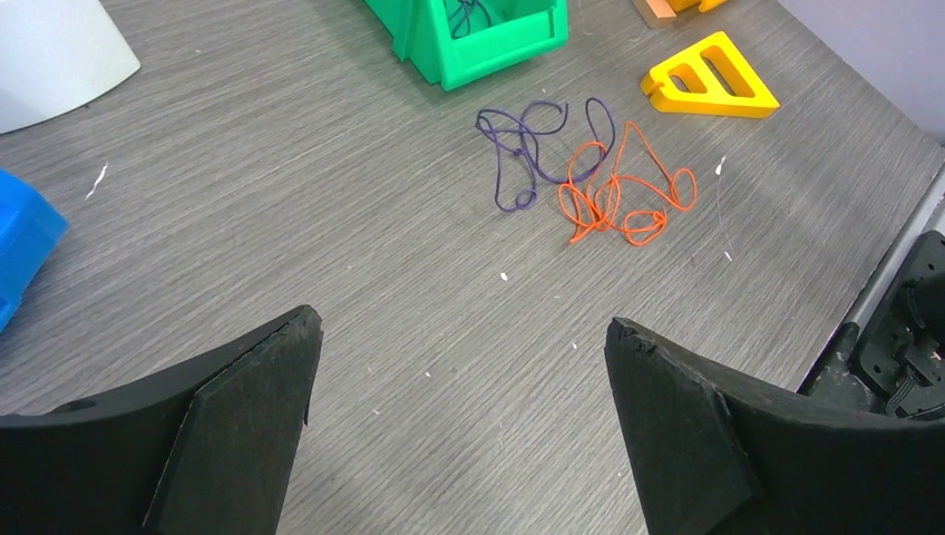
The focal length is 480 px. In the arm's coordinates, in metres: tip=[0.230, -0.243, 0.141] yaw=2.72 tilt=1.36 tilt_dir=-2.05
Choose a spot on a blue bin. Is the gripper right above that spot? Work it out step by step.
Blue bin: pixel (33, 225)
Spot straight below the gripper: (407, 409)
Offset right in the picture ≈ -0.175 m
Offset up in the picture ≈ 0.062 m
Picture right, in the arm's axes = (cos(yaw), sin(yaw)) = (cos(2.72), sin(2.72)) = (-0.912, 0.409)
Picture up, in the arm's axes = (-sin(yaw), cos(yaw)) = (-0.409, -0.912)
Move = offset right × picture right + offset up × picture up = -0.175 × (-0.912, 0.409) + 0.062 × (-0.409, -0.912) = (0.134, -0.128) m
New position = tip + move = (0.230, -0.243) + (0.134, -0.128) = (0.364, -0.371) m
Distance to move = √(0.134² + (-0.128)²) = 0.185 m
Lined up (within 0.02 m)? 0.185 ≥ 0.02, so no
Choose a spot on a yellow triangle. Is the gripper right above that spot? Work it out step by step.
Yellow triangle: pixel (707, 99)
Spot straight below the gripper: (407, 409)
Offset right in the picture ≈ 0.243 m
Offset up in the picture ≈ 0.270 m
Picture right, in the arm's axes = (cos(yaw), sin(yaw)) = (cos(2.72), sin(2.72)) = (-0.912, 0.409)
Picture up, in the arm's axes = (-sin(yaw), cos(yaw)) = (-0.409, -0.912)
Move = offset right × picture right + offset up × picture up = 0.243 × (-0.912, 0.409) + 0.270 × (-0.409, -0.912) = (-0.332, -0.147) m
New position = tip + move = (0.230, -0.243) + (-0.332, -0.147) = (-0.102, -0.390) m
Distance to move = √((-0.332)² + (-0.147)²) = 0.363 m
Lined up (within 0.02 m)? 0.363 ≥ 0.02, so no
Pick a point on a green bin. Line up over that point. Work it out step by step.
Green bin: pixel (526, 32)
Spot straight below the gripper: (407, 409)
Offset right in the picture ≈ 0.066 m
Offset up in the picture ≈ 0.264 m
Picture right, in the arm's axes = (cos(yaw), sin(yaw)) = (cos(2.72), sin(2.72)) = (-0.912, 0.409)
Picture up, in the arm's axes = (-sin(yaw), cos(yaw)) = (-0.409, -0.912)
Move = offset right × picture right + offset up × picture up = 0.066 × (-0.912, 0.409) + 0.264 × (-0.409, -0.912) = (-0.168, -0.214) m
New position = tip + move = (0.230, -0.243) + (-0.168, -0.214) = (0.062, -0.457) m
Distance to move = √((-0.168)² + (-0.214)²) = 0.272 m
Already lined up (within 0.02 m)? 0.272 ≥ 0.02, so no
